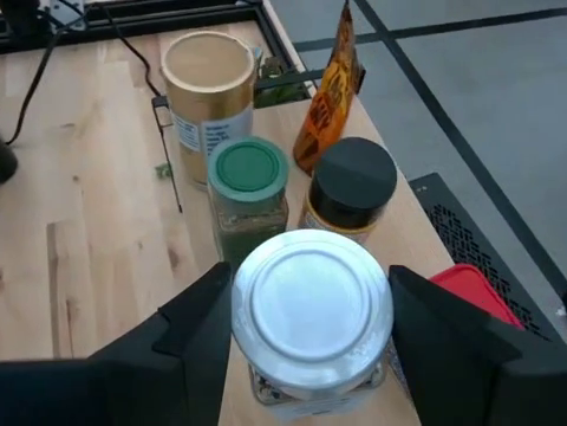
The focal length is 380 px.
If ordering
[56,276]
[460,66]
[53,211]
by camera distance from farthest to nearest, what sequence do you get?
1. [460,66]
2. [53,211]
3. [56,276]

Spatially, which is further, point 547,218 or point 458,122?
point 458,122

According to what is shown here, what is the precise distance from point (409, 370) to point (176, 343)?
0.057 meters

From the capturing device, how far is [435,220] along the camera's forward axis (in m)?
0.714

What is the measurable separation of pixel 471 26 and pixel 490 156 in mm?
907

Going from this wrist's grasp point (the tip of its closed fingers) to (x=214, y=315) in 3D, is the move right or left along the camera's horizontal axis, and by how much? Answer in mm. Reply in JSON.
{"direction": "left", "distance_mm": 22}

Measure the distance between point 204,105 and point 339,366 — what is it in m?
0.185

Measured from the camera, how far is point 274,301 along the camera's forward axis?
0.101 m

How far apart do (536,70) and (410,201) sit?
2.106 metres

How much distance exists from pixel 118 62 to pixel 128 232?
307mm

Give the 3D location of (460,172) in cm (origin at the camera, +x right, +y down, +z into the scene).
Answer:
(71.8, -16.5, 156.5)

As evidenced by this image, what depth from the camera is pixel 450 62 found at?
6.271 feet

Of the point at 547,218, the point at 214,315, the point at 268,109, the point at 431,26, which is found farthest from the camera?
the point at 431,26

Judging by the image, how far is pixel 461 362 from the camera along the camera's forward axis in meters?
0.069

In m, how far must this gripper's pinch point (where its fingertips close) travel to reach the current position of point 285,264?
0.010

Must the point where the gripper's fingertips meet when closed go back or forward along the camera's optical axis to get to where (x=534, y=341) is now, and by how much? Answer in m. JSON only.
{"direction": "back", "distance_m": 0.043}

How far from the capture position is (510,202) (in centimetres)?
151.2

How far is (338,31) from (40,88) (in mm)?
487

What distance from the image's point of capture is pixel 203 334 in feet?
0.227

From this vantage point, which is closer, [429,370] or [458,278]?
[429,370]

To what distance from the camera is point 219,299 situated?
0.080 metres

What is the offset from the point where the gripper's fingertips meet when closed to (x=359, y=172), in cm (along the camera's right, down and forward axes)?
(3.2, -4.1, 9.4)

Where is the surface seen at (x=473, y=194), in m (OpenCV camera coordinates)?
(0.747, -0.072, 1.516)

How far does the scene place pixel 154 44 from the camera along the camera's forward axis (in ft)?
2.043

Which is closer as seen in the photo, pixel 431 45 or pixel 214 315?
pixel 214 315

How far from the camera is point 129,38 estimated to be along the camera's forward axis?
2.049 ft

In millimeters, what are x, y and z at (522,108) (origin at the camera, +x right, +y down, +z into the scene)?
(1112, -486, 1790)
